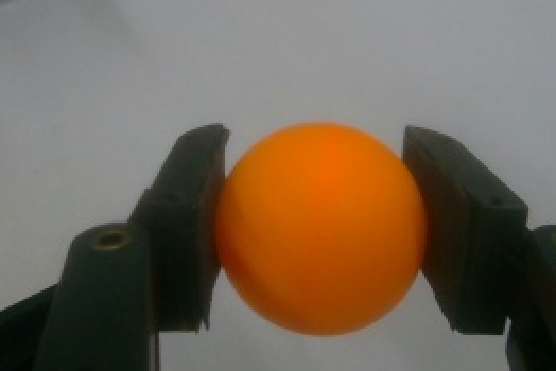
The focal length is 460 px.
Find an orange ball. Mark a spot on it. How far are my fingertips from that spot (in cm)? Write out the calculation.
Where the fingertips would meet: pixel (307, 155), depth ≈ 11.2 cm
Orange ball: pixel (319, 215), depth ≈ 7.1 cm
Forward = object depth - fingertip depth = 7.1 - 11.2 = -4.1 cm
Right of the fingertips ≈ -0.1 cm
Down from the fingertips ≈ 0.7 cm
Distance = sqrt(forward^2 + right^2 + down^2) = sqrt((-4.1)^2 + (-0.1)^2 + 0.7^2) = 4.2 cm
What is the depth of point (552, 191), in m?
0.211
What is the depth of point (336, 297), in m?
0.073
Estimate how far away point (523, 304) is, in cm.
6.7
